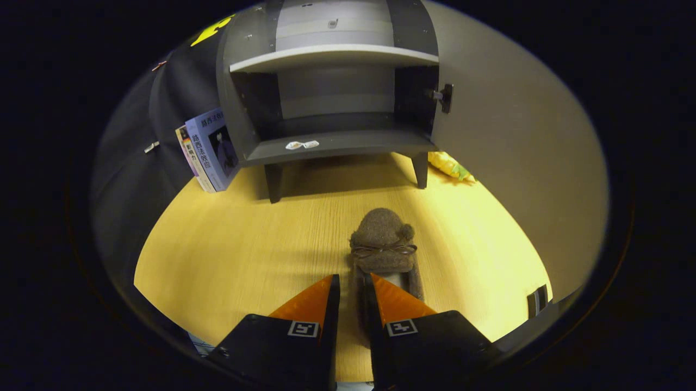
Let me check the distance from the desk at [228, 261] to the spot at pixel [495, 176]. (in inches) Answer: 16.5in
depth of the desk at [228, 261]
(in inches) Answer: 9.6in
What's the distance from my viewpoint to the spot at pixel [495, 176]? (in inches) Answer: 5.9in
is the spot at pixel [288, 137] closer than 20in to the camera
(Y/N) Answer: Y
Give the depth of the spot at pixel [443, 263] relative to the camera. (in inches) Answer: 9.3in
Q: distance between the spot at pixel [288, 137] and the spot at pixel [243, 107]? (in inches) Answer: 4.9in
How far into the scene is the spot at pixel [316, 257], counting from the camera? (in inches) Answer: 10.4in
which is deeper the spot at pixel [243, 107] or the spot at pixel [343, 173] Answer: the spot at pixel [343, 173]
